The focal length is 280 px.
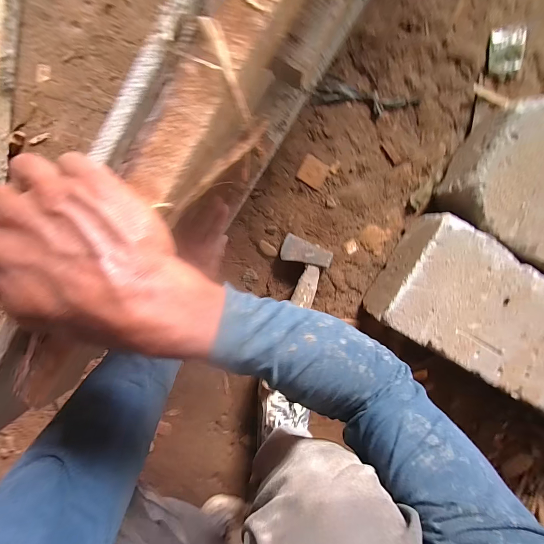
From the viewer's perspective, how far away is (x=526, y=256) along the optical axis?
1.455 ft

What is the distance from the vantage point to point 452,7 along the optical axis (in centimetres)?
46.2

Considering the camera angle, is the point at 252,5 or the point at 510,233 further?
the point at 510,233

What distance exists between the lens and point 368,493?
0.169 meters

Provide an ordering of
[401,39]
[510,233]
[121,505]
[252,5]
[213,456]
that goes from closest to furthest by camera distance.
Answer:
[252,5] < [121,505] < [510,233] < [401,39] < [213,456]

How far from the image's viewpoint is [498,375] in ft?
1.524

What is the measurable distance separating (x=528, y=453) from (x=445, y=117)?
28.83 inches

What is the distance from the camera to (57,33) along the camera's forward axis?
1.566 feet

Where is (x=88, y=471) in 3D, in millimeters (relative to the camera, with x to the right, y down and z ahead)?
(-157, 170, 236)

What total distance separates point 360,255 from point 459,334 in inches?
8.09

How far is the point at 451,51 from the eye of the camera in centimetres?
47.1

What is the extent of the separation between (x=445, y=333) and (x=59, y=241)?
51.0 cm

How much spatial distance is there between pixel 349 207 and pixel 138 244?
0.423 metres

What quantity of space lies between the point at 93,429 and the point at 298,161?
46.3 centimetres

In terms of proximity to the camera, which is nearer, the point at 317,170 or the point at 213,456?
the point at 317,170

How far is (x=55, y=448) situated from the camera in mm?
235

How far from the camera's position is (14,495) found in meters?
0.209

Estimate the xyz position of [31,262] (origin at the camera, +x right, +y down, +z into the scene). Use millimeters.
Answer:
(-122, -5, 140)

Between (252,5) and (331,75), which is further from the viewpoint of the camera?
(331,75)

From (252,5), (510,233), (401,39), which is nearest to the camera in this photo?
(252,5)

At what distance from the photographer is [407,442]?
7.68 inches

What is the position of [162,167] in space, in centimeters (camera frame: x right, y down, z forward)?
(-7.2, -6.8, 18.0)

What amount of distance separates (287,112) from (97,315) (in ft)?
1.390
